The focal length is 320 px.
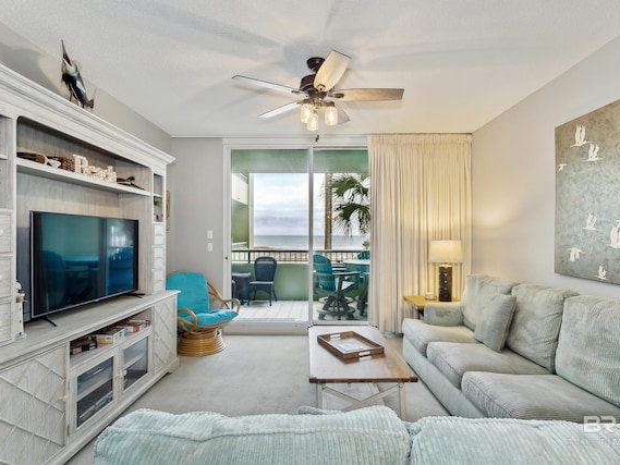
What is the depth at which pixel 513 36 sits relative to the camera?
2100 millimetres

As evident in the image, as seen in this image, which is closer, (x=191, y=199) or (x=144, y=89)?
(x=144, y=89)

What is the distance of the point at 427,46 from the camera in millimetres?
2204

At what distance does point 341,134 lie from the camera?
4118mm

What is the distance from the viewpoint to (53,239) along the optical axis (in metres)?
2.11

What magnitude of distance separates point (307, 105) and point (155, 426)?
2100mm

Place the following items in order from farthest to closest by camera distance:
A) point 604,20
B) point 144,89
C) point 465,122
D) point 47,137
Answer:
1. point 465,122
2. point 144,89
3. point 47,137
4. point 604,20

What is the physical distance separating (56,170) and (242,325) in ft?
9.28

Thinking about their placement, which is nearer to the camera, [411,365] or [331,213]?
[411,365]

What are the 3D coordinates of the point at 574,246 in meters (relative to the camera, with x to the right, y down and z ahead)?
(2.00, 0.11, 2.41)

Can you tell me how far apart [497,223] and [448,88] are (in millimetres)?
1599

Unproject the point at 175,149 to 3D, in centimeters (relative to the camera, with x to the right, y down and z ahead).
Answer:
(-178, -110, 424)

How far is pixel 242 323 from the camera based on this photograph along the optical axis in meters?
4.23

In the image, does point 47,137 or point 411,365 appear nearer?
point 47,137

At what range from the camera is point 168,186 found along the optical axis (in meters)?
4.16

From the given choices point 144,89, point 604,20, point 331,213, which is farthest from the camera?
point 331,213

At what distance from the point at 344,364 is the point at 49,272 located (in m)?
2.02

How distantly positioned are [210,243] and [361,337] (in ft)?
8.05

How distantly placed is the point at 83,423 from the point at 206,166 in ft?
10.00

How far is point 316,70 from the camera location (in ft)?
7.71

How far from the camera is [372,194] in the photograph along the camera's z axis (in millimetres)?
4138

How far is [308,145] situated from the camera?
4.24 metres

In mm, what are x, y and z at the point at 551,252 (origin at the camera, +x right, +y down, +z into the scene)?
(2036, 165, 2693)
